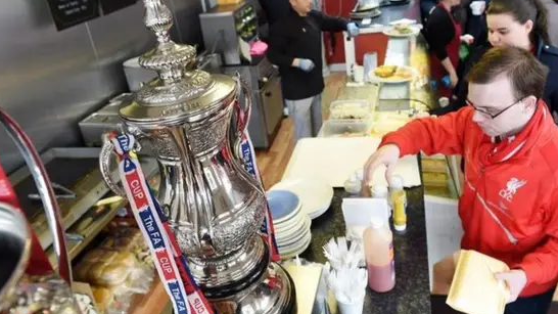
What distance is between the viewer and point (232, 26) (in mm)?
4281

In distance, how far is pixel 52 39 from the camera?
2.88m

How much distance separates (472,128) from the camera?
1703mm

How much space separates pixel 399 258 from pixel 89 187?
160cm

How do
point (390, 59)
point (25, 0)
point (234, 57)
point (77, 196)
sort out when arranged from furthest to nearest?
point (234, 57) > point (390, 59) > point (25, 0) > point (77, 196)

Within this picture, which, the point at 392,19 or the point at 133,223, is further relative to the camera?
the point at 392,19

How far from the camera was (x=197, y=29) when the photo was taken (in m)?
4.85

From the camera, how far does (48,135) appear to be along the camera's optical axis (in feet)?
9.28

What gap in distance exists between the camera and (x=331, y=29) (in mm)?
3843

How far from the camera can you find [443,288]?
209cm

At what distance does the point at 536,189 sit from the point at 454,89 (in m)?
2.21

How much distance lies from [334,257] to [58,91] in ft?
7.90

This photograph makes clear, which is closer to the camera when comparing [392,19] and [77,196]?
[77,196]

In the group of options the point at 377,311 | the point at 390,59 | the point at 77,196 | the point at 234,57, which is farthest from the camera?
the point at 234,57

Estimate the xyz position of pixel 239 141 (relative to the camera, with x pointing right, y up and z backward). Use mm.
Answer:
(-92, 36, -1081)

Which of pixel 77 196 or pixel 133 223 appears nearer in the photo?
pixel 77 196

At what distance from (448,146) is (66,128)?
7.72 feet

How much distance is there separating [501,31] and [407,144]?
78 cm

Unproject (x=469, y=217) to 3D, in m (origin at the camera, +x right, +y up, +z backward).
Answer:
(0.69, -0.22, -1.69)

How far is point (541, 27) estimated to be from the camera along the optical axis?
210 centimetres

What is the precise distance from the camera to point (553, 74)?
2.08m

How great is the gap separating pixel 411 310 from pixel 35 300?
102 centimetres

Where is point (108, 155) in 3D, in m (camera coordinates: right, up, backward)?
(-0.30, 0.00, -0.82)
